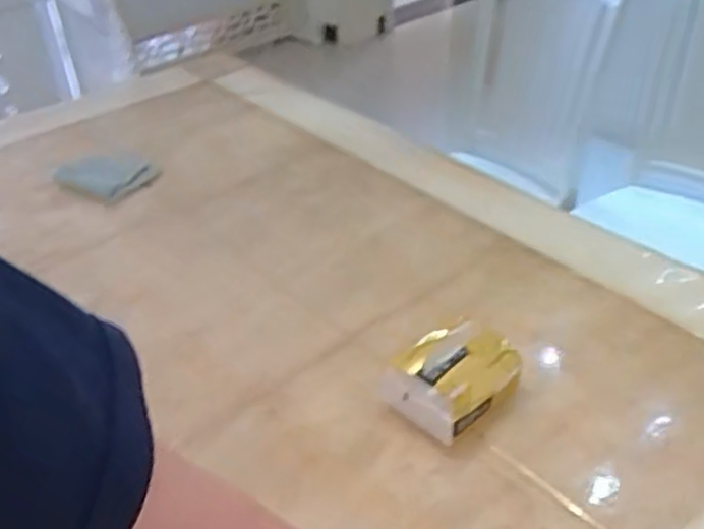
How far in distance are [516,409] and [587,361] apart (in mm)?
110

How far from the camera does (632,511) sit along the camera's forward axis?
2.207 feet

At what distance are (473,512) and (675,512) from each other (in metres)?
0.188

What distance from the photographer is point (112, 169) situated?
1.302 meters

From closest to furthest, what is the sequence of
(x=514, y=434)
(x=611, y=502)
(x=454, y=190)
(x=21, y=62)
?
(x=611, y=502)
(x=514, y=434)
(x=454, y=190)
(x=21, y=62)

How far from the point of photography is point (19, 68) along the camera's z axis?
2.011 m

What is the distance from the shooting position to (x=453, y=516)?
680 mm

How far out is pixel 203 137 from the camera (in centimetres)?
144.7

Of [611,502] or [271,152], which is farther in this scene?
[271,152]

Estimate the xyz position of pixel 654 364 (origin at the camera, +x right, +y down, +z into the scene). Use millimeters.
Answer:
(348, 115, 837)

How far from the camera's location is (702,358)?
84.3 cm

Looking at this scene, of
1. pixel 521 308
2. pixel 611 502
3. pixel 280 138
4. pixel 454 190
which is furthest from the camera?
pixel 280 138

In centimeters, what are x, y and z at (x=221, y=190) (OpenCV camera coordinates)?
(-22.7, -12.8, 126.1)

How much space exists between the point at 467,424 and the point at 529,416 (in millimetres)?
96

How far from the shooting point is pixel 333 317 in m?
0.962

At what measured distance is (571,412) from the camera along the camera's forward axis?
2.616 feet

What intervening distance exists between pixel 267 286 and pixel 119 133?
0.641 metres

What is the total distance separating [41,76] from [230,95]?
817 mm

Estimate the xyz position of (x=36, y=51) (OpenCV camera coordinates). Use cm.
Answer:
(-89.5, -60.4, 206.3)

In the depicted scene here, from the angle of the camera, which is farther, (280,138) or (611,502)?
(280,138)

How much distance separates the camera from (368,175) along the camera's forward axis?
1.263 m

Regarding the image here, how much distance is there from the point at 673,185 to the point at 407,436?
1425 millimetres

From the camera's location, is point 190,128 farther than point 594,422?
Yes
